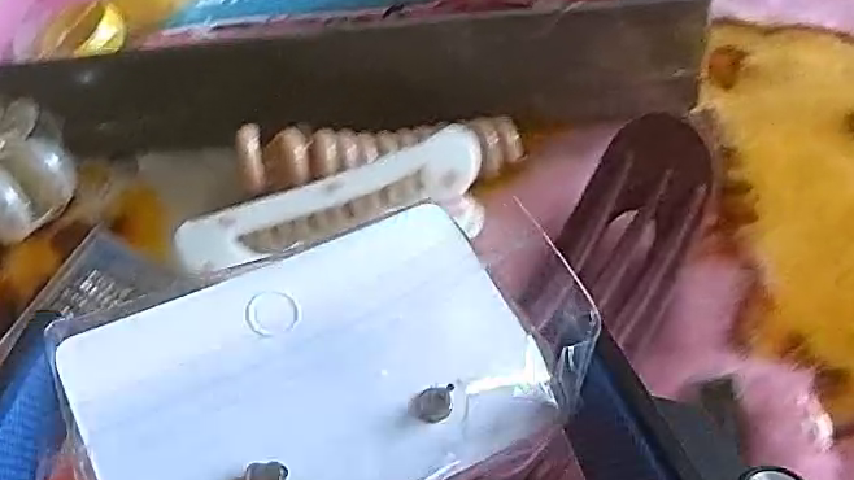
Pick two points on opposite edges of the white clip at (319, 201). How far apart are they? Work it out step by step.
Actual size ≈ 7.0 cm
Opposite edges: (188, 220), (475, 179)
Size in the image = √((475 − 188)² + (220 − 179)²) = 290 px
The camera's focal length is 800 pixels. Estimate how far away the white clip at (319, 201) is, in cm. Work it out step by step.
Depth = focal length × actual size ÷ size in the image = 800 × 7.0 ÷ 290 = 19.3 cm
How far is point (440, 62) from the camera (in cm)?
21.7
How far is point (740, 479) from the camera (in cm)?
6.9
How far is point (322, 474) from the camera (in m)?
0.10
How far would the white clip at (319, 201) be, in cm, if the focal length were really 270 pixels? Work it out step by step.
Depth = focal length × actual size ÷ size in the image = 270 × 7.0 ÷ 290 = 6.5 cm
